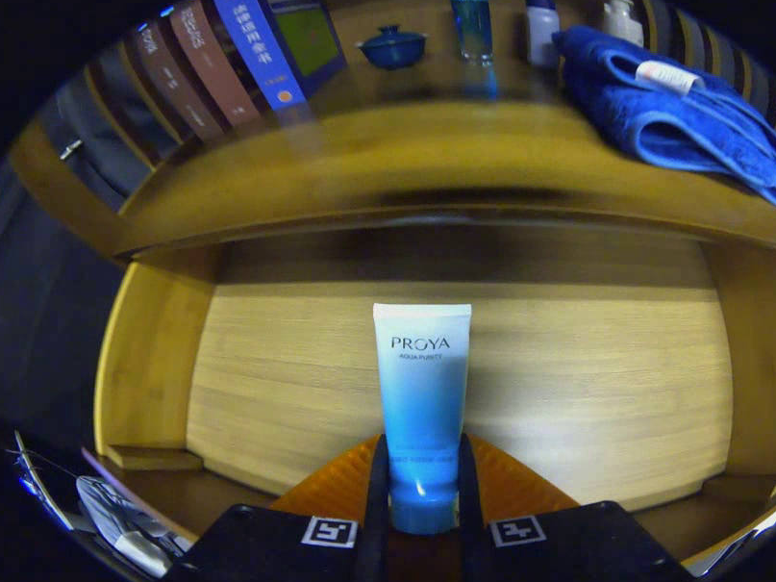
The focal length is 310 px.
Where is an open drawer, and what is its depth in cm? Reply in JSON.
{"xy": [587, 380], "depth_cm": 19.5}
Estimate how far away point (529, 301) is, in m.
0.220
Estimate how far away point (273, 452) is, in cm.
21.1
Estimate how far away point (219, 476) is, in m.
0.204
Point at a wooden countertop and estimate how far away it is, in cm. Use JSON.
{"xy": [420, 163], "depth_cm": 13.8}
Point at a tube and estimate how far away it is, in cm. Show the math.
Location: (422, 395)
Edges: (383, 419), (463, 420)
Size in pixels = √((463 − 383)² + (420 − 419)²) = 80 px
Real size ≈ 3.3 cm
Depth = focal length × real size / size in pixels = 310 × 3.3 / 80 = 12.8 cm
